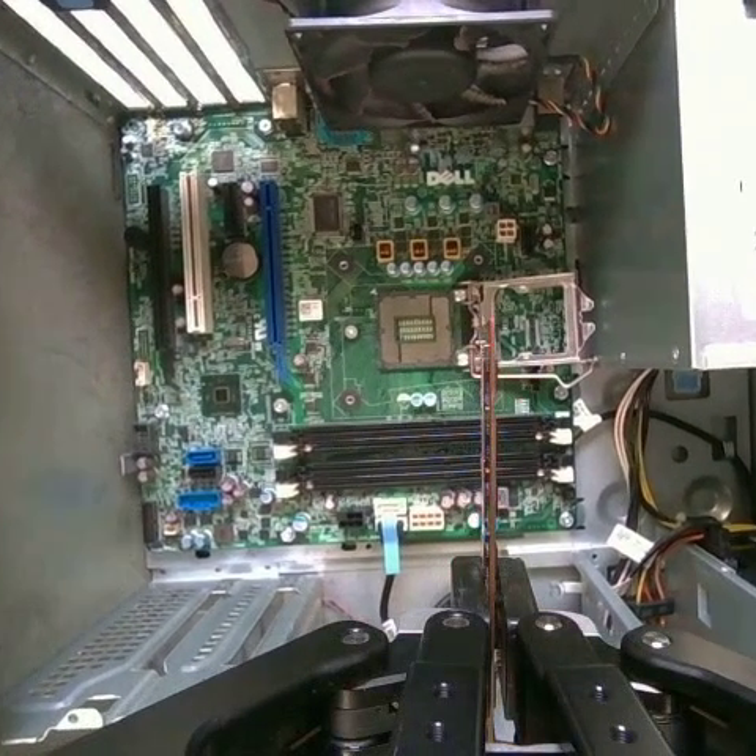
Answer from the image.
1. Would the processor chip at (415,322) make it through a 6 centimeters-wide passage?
Yep.
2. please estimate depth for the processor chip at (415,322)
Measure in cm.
About 34.7 centimeters.
